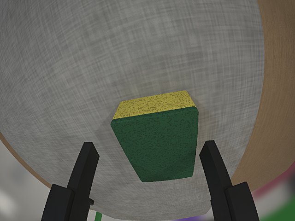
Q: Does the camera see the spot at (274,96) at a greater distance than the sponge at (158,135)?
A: yes
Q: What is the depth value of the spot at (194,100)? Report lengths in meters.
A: ~0.125 m
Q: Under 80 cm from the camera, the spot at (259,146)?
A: no
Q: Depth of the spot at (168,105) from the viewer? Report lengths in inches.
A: ~3.9 in
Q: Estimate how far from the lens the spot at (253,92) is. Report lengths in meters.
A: ~0.114 m
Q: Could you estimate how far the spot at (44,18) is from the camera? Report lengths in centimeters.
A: ~7.4 cm
